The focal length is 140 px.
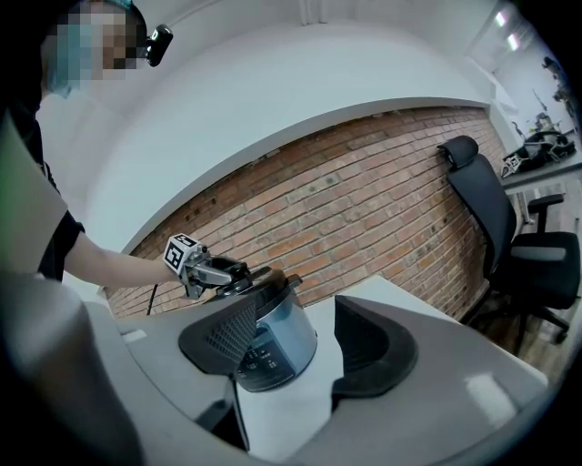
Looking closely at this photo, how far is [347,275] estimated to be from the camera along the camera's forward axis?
536 mm

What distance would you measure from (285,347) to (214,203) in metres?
0.66

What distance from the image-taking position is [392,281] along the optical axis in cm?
51.1

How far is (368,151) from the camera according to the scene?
547mm

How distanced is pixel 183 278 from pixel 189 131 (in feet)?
2.29

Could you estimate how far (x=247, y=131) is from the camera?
18.15 inches

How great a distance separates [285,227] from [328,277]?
27.5cm

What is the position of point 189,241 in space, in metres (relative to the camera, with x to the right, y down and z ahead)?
(-0.267, 0.029, 0.305)

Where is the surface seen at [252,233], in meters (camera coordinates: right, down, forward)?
(-0.179, 0.013, 0.590)

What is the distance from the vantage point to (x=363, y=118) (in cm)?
55.2

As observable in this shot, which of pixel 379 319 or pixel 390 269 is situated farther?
pixel 390 269

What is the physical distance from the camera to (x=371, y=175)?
542mm

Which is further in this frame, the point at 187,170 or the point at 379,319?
the point at 187,170

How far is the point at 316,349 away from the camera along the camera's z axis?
287 mm

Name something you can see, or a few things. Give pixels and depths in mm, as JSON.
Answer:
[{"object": "rice cooker", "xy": [277, 341], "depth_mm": 201}]

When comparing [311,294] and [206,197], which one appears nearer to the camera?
[311,294]

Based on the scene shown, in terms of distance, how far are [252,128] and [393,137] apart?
26.91 inches

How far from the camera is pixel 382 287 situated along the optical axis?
0.41 metres
